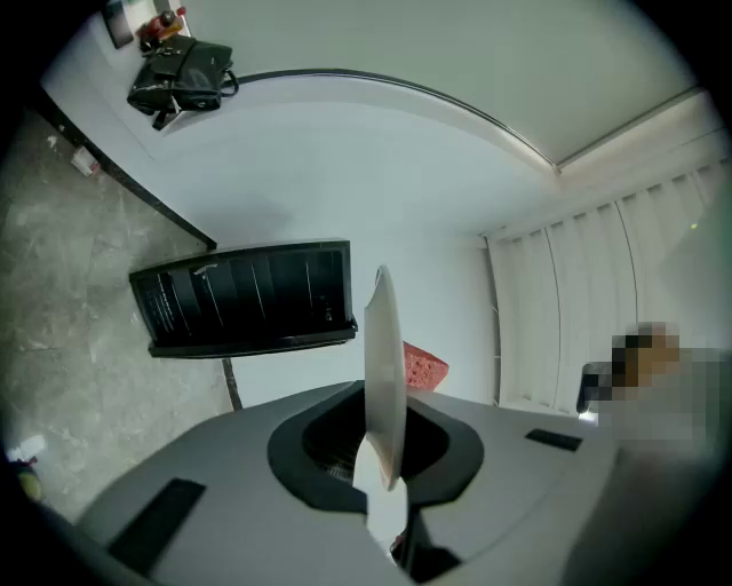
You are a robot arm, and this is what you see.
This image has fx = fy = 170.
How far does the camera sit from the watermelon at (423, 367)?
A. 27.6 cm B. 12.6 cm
B.
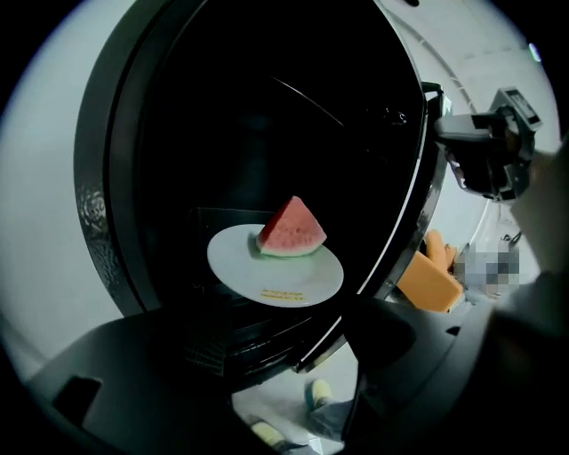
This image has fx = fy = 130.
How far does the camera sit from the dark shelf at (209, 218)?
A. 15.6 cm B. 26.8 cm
B.
